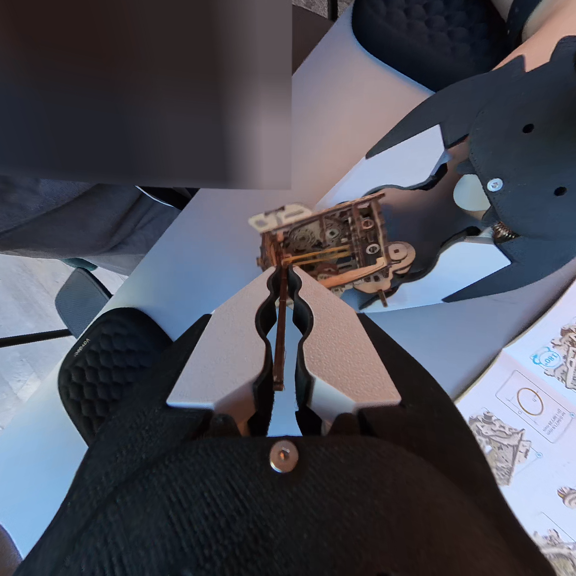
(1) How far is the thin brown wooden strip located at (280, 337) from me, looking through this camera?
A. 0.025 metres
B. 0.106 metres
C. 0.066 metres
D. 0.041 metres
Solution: B
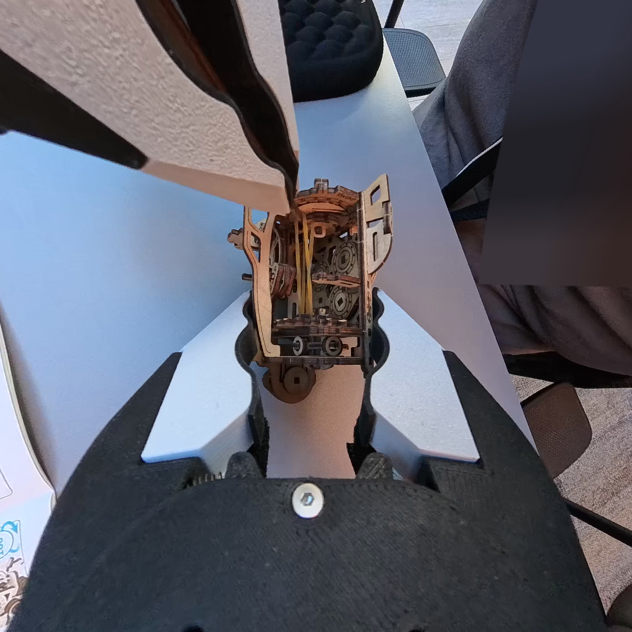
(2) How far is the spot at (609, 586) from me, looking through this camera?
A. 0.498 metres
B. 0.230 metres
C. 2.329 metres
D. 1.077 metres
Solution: D
